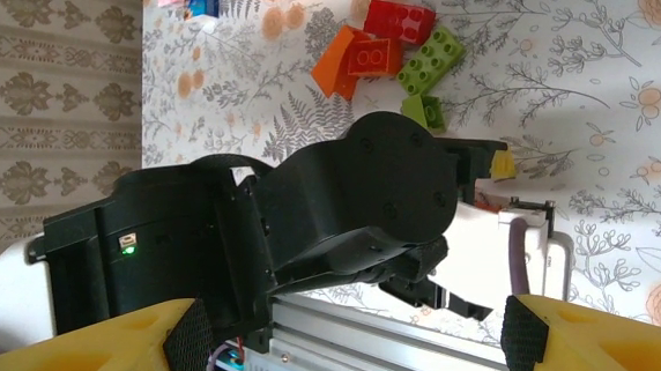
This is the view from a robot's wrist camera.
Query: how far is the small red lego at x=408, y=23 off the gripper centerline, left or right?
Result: 2.1 inches to the right
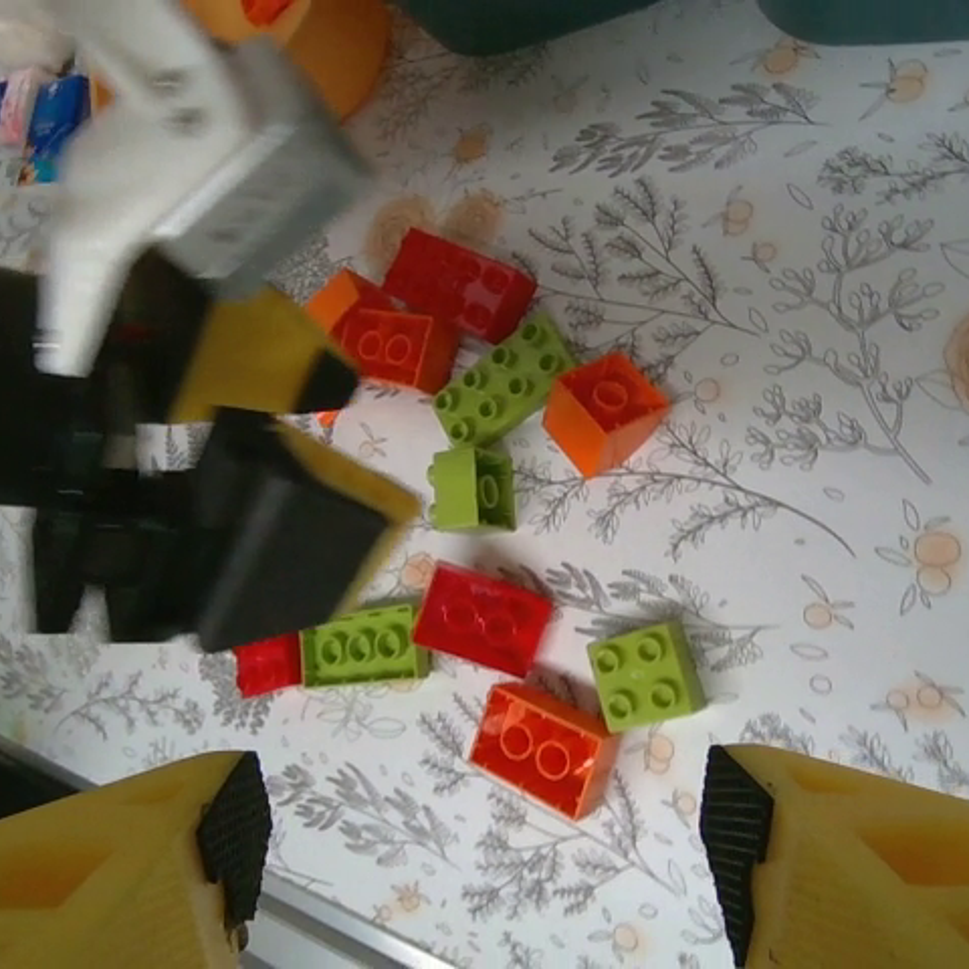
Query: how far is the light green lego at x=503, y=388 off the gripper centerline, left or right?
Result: 0.5 inches to the right
